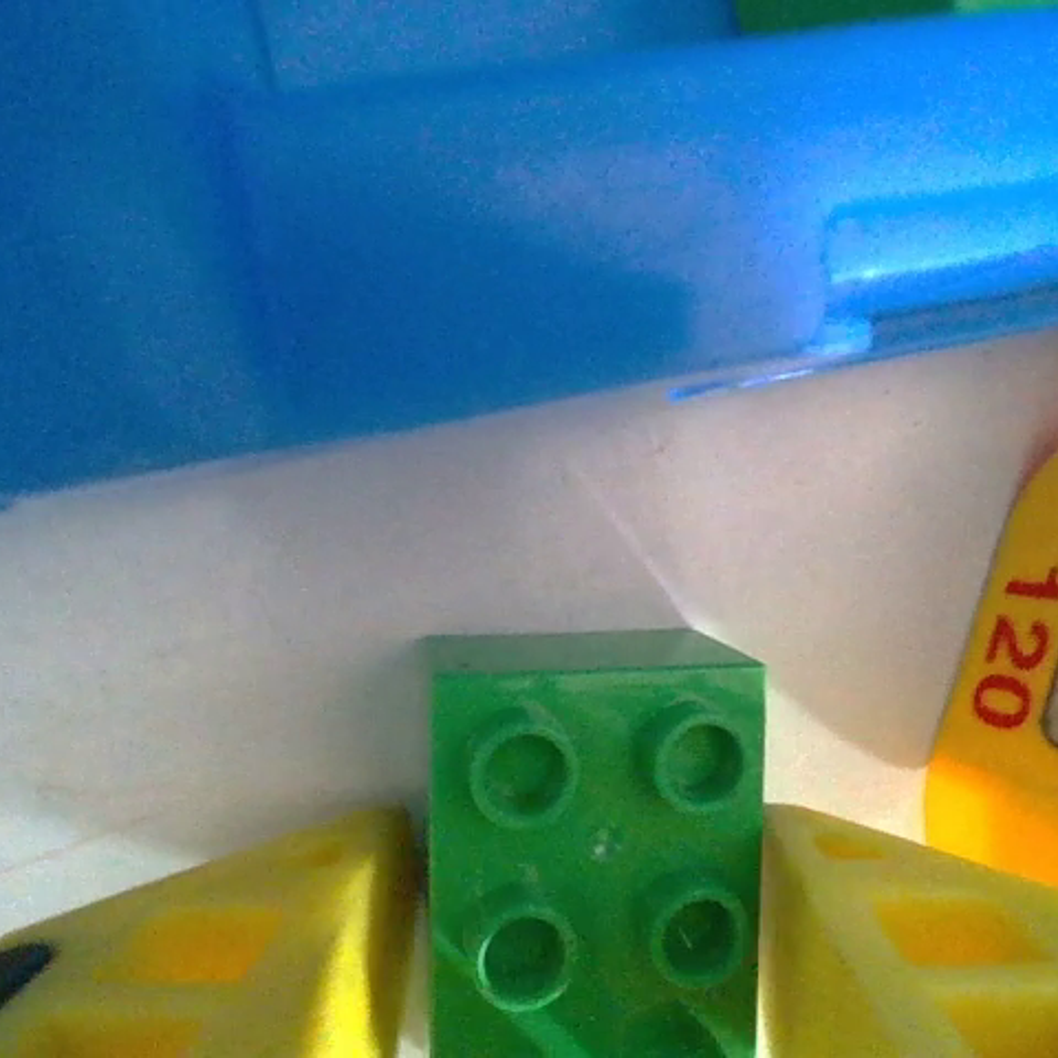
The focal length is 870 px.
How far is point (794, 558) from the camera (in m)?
0.102
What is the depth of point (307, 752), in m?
0.091
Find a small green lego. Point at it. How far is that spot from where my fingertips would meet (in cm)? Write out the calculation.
Where the fingertips would meet: at (579, 850), depth ≈ 9.4 cm
Small green lego: at (591, 816), depth ≈ 8.1 cm
Forward = object depth - fingertip depth = 8.1 - 9.4 = -1.3 cm
Right of the fingertips ≈ 0.1 cm
Down from the fingertips ≈ -0.8 cm
Total distance = √(forward² + right² + down²) = √((-1.3)² + 0.1² + (-0.8)²) = 1.5 cm
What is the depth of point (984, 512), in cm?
10.7
